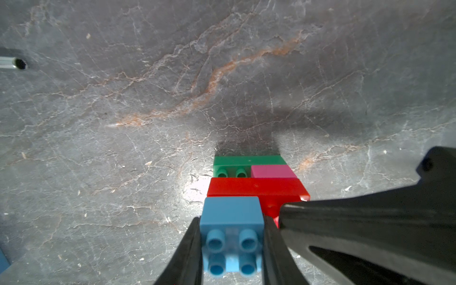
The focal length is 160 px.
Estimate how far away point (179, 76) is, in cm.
13.0
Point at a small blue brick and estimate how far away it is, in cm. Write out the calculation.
Position in the image: (231, 222)
Endpoints: (201, 236), (262, 235)
Span in pixels = sqrt((262 - 201)^2 + (236 - 235)^2) = 61 px
True span: about 3.1 cm
Distance from the camera = focal length * true span / span in pixels = 160 * 3.1 / 61 = 8.1 cm
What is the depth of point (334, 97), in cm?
13.9
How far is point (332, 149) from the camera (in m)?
0.152
